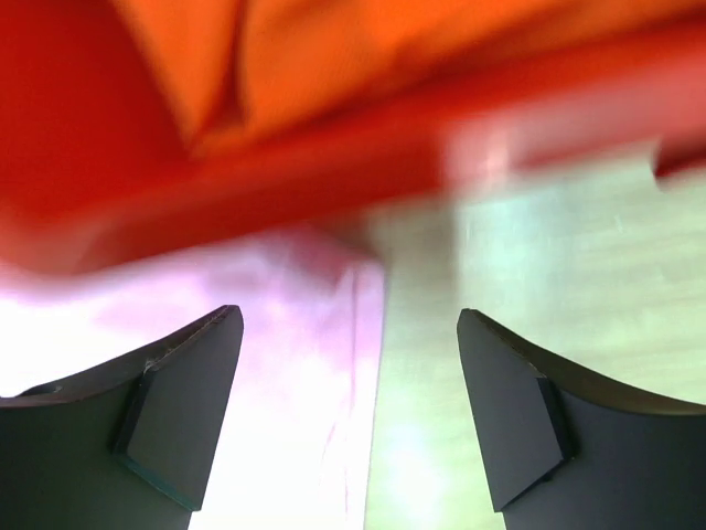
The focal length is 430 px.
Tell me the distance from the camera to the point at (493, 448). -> Looks like 112 mm.
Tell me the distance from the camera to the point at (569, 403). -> Looks like 73 mm.
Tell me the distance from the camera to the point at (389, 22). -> Looks like 94 mm.
